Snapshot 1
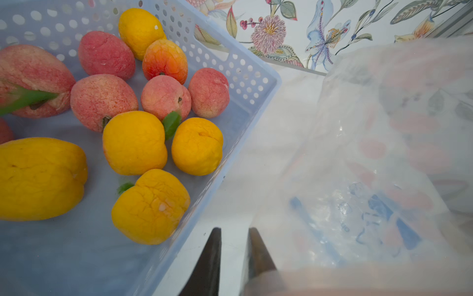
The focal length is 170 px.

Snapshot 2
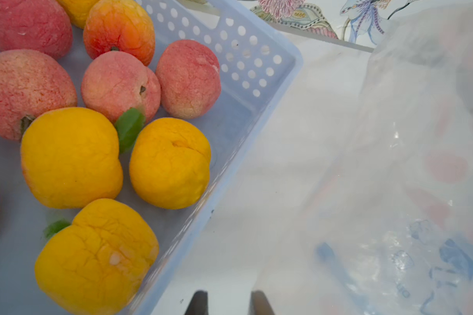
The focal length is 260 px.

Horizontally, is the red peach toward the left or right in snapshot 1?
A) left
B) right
A) left

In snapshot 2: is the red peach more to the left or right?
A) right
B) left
B) left

